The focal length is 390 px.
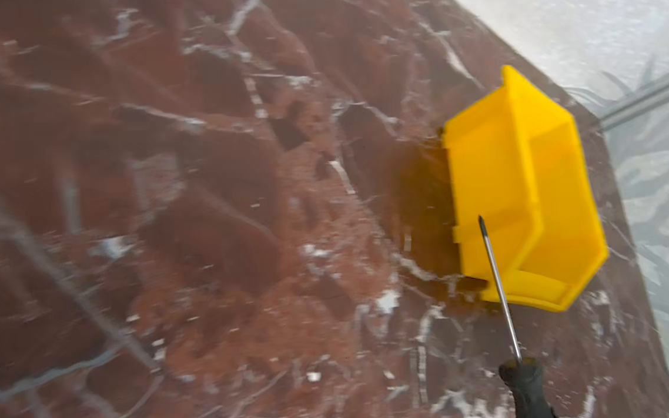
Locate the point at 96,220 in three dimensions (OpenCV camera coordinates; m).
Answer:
(-0.111, 0.005, 0.189)

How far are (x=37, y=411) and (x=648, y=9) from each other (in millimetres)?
779

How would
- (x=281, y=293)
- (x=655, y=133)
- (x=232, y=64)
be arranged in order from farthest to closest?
(x=655, y=133)
(x=232, y=64)
(x=281, y=293)

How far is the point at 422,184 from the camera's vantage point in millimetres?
345

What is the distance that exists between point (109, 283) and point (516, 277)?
281 mm

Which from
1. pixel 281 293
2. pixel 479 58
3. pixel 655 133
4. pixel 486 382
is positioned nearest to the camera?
pixel 281 293

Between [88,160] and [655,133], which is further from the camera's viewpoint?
[655,133]

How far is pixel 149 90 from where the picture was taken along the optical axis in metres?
0.225

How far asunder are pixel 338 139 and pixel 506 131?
142mm

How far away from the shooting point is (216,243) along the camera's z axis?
0.219m

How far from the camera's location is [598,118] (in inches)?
29.80

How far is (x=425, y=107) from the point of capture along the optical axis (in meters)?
0.385

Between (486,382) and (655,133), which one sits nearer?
(486,382)

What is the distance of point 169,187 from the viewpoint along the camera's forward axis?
21.4 cm

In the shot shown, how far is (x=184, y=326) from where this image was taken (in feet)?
0.645

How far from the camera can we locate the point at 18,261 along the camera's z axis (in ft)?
0.550

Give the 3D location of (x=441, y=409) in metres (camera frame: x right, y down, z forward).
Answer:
(0.078, 0.136, 0.277)

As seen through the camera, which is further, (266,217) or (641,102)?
(641,102)

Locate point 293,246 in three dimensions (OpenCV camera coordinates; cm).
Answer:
(-2.6, 2.3, 24.8)

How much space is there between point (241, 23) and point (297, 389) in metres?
0.226

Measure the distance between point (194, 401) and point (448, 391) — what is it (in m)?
0.185

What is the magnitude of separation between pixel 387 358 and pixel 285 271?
9.2 centimetres

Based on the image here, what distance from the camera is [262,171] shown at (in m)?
0.252
